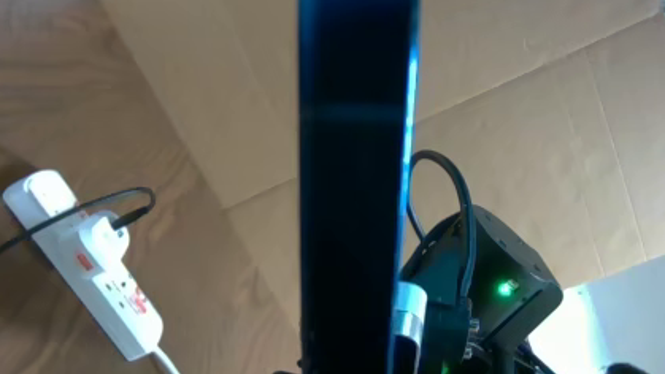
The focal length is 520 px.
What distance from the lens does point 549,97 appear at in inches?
33.07

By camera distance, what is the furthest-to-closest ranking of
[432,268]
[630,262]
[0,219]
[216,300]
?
[630,262] → [216,300] → [0,219] → [432,268]

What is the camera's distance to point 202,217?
33.54 inches

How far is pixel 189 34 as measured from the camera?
33.68 inches

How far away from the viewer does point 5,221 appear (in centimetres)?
45.8

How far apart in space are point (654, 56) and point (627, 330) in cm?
379.5

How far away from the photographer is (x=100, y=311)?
1.643ft

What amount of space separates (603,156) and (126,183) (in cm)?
74.7

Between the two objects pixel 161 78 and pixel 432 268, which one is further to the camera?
pixel 161 78

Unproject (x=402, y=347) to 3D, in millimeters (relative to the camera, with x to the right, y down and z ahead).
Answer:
(24, 56, 176)

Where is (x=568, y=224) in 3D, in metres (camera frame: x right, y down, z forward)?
(0.415, 0.066, 0.892)

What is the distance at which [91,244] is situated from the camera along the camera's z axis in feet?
1.530

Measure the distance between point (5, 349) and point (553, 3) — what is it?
2.702 ft

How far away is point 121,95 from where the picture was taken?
775 mm

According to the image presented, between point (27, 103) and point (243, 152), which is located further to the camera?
point (243, 152)

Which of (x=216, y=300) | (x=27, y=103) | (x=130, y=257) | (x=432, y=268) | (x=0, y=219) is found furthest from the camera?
(x=216, y=300)

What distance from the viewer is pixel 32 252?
0.469 meters

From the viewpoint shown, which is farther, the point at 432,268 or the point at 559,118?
the point at 559,118

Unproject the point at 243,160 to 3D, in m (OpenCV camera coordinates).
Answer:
(-0.157, -0.045, 0.925)

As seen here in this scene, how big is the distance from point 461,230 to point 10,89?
503mm

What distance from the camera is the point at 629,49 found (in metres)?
0.811

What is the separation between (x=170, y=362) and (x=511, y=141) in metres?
0.630

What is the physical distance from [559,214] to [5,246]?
811mm
